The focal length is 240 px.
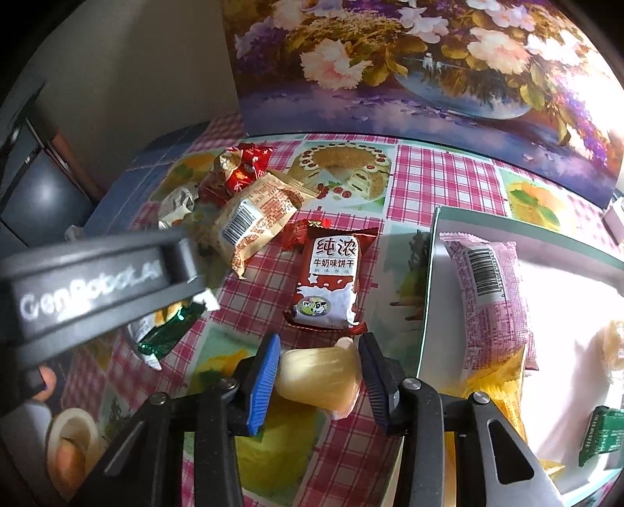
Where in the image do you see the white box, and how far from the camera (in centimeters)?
[433, 234], 14.6 centimeters

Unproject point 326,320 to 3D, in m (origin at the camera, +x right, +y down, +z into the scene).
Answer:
(0.006, 0.028, 0.144)

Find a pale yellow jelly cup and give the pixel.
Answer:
(318, 376)

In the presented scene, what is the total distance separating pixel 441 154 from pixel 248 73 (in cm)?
28.1

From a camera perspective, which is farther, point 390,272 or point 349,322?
point 390,272

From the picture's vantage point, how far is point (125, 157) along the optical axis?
2.057ft

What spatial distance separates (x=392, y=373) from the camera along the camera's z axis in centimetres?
8.2

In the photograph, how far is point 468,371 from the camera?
0.364 feet

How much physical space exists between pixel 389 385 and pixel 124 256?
0.287 feet

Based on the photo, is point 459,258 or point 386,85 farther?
point 386,85

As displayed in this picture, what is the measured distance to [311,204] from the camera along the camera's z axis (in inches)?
8.73

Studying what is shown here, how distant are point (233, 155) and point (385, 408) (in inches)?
10.15

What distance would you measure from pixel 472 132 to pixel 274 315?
11.65 inches

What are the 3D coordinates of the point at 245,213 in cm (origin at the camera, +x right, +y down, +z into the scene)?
(-5.7, -5.0, 18.5)

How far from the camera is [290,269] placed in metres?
0.195

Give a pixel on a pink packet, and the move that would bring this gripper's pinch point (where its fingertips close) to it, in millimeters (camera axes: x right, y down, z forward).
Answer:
(491,296), offset (102, -23, -16)

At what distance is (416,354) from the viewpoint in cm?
14.4

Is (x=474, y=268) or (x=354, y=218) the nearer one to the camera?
(x=474, y=268)

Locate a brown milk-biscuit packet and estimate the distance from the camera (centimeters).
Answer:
[332,281], 15.5 centimeters

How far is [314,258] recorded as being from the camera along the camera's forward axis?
16.5 cm

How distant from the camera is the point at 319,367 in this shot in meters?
0.105
